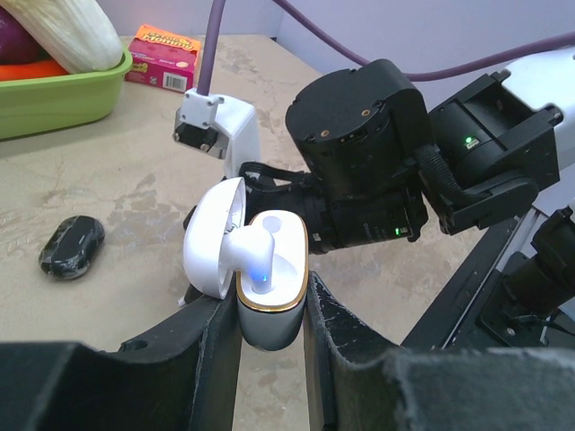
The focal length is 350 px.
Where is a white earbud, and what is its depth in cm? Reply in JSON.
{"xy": [246, 251], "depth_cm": 10.1}
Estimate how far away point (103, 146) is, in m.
0.433
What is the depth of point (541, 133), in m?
0.188
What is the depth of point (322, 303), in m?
0.100
